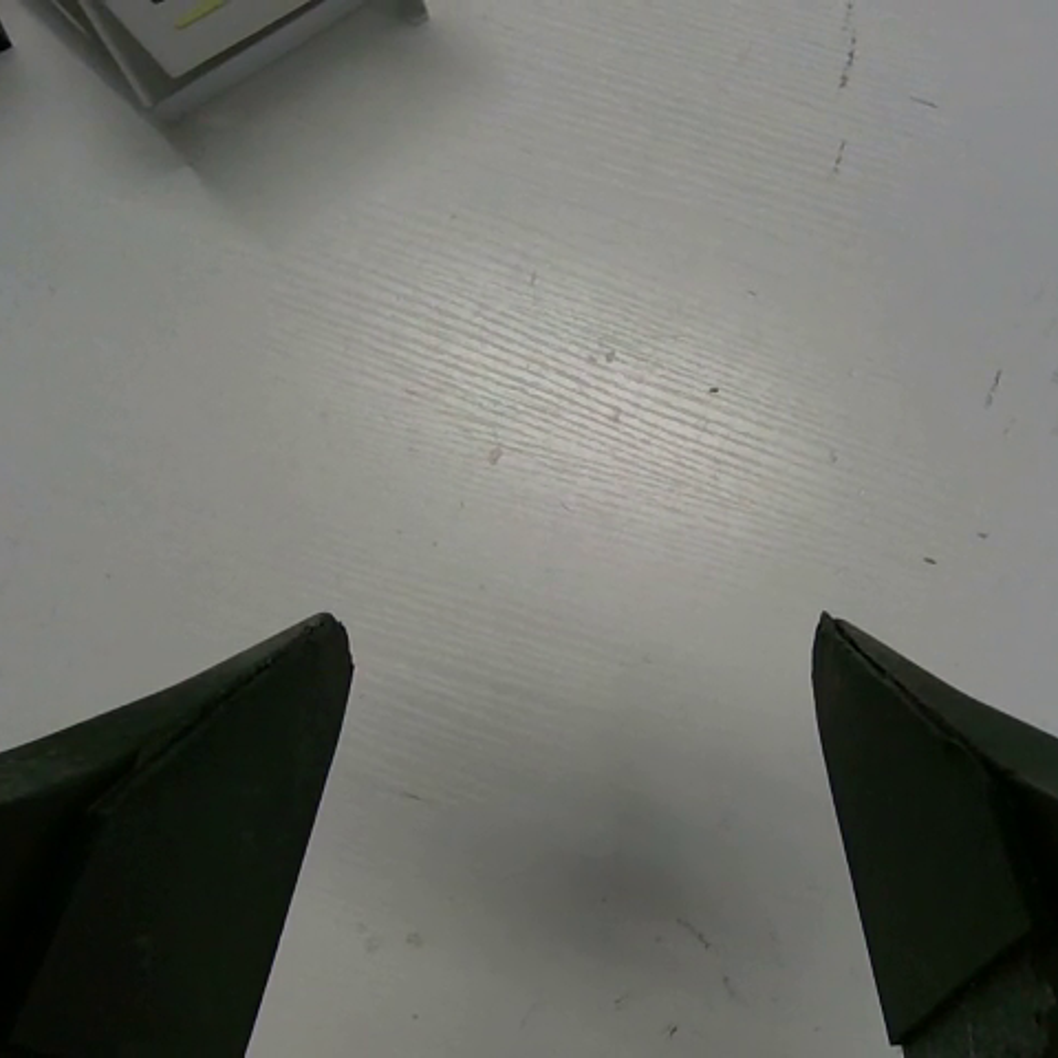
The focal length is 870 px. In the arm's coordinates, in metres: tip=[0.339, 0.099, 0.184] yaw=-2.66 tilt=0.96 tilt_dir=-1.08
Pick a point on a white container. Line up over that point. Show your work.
White container: pixel (219, 45)
Spot straight below the gripper: (605, 621)
Offset right in the image ~ -0.136 m
Offset up in the image ~ 0.201 m
Image right, in the arm's axes = (cos(yaw), sin(yaw)) = (cos(-2.66), sin(-2.66)) = (-0.886, -0.463)
Image up, in the arm's axes = (-sin(yaw), cos(yaw)) = (0.463, -0.886)
Move = offset right * image right + offset up * image up = -0.136 * (-0.886, -0.463) + 0.201 * (0.463, -0.886) = (0.214, -0.115) m
Target = tip + move = (0.339, 0.099) + (0.214, -0.115) = (0.553, -0.016) m
Distance to move = sqrt(0.214**2 + (-0.115)**2) = 0.243 m
Lined up before the move (within 0.02 m)? 0.243 >= 0.02, so no
